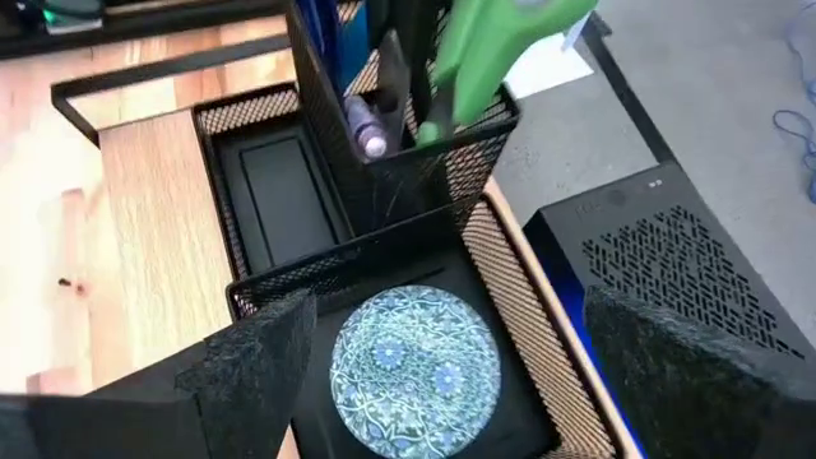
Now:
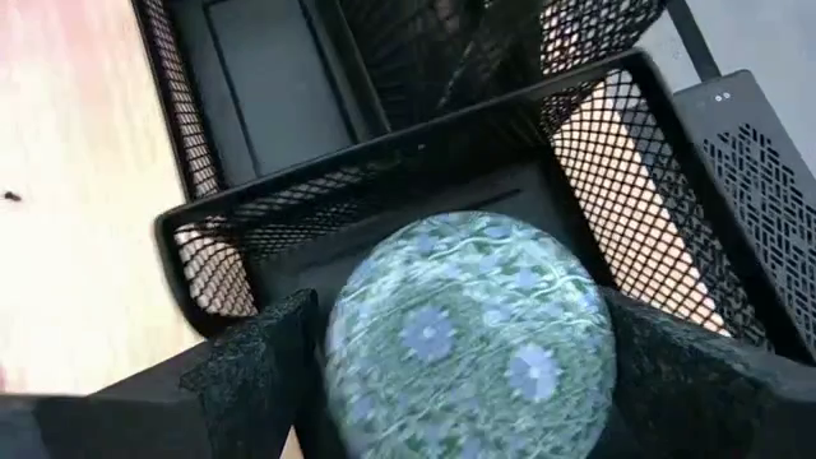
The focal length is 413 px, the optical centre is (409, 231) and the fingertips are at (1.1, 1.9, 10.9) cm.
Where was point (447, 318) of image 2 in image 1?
[400, 344]
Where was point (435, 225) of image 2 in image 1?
[397, 292]
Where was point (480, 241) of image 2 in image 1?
[422, 302]
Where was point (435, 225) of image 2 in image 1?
[397, 292]
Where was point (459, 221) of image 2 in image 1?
[411, 290]
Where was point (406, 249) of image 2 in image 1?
[379, 304]
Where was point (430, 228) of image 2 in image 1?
[394, 294]
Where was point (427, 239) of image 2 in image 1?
[392, 299]
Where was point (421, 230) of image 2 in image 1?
[389, 294]
